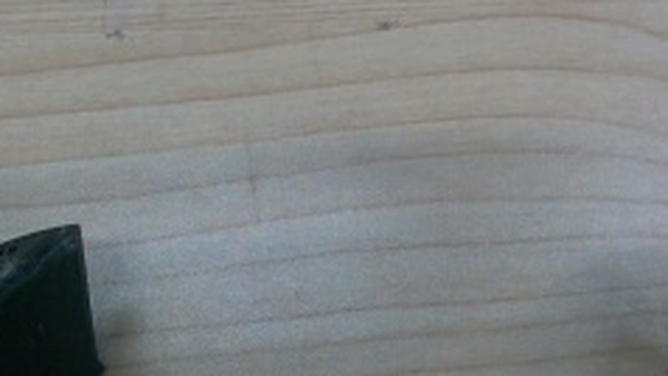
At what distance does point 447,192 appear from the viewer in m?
0.109

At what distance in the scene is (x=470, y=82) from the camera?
0.396 feet

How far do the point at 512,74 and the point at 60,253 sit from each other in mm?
89

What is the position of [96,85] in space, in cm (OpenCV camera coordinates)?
(-4.6, -2.0, 11.9)

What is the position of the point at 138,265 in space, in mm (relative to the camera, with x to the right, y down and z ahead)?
(-33, 13, 101)

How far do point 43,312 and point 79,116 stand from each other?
5.5cm

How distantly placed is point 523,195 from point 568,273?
0.016 meters

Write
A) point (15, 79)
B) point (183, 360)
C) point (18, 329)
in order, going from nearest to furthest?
1. point (18, 329)
2. point (183, 360)
3. point (15, 79)

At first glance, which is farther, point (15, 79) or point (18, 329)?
point (15, 79)

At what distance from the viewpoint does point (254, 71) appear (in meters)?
0.121

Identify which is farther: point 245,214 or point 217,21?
point 217,21

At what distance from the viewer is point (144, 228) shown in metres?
0.104

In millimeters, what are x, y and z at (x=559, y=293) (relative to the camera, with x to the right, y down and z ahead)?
(38, 18, 100)

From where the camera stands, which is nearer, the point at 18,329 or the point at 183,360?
the point at 18,329

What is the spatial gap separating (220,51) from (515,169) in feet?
0.203

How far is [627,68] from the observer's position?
4.86 inches

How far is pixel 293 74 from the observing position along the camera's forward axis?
12.1 cm

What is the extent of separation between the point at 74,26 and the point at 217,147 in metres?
0.043

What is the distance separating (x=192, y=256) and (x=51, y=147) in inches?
1.39

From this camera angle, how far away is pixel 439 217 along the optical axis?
0.107 metres

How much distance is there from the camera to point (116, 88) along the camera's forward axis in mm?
119

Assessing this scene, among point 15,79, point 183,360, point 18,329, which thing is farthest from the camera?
point 15,79

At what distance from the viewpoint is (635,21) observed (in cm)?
13.0
